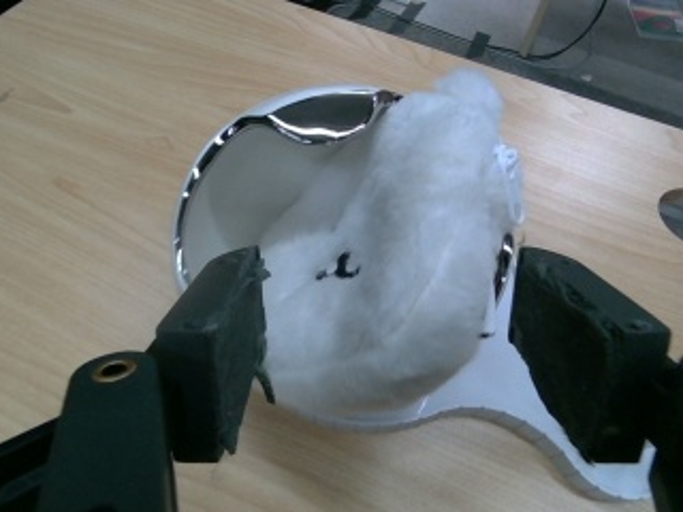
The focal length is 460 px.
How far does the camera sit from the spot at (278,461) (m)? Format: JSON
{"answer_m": 0.218}
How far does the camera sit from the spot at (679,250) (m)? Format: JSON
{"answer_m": 0.287}
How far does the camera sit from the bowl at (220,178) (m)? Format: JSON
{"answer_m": 0.183}
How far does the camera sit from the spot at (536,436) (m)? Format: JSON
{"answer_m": 0.219}
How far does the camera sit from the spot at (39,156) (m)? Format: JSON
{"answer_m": 0.310}
